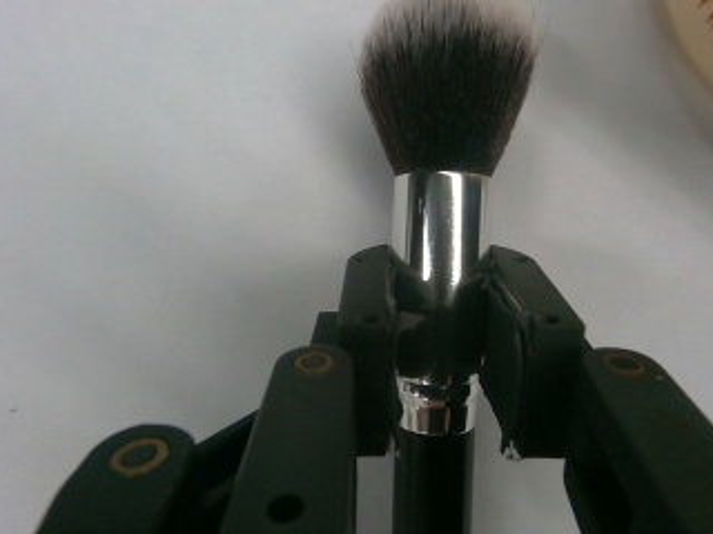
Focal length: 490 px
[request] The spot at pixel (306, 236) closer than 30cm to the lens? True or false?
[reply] True
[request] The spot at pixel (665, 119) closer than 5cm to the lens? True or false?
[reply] False
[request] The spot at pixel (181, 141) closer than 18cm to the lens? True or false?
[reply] True
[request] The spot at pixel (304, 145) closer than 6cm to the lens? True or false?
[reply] False
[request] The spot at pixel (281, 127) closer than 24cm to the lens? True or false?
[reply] True
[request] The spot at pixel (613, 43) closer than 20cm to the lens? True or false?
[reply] True
